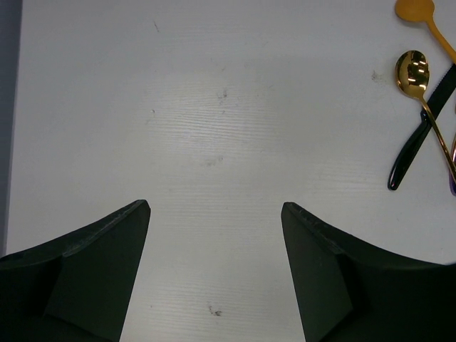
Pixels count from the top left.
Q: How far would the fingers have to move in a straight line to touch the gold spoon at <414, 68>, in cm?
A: 32.0
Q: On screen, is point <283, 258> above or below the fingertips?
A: below
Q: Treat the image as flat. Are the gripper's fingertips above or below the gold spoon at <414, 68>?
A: below
